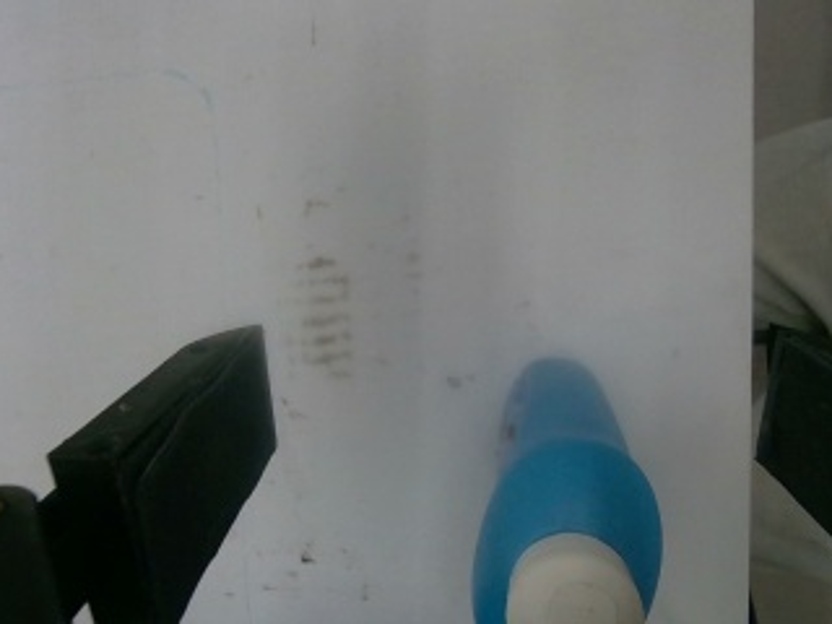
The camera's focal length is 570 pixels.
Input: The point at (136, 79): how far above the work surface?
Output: Relative to the work surface, the height of the point at (136, 79) is 0.0 cm.
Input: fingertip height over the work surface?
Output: The fingertips are 20.6 cm off the work surface.
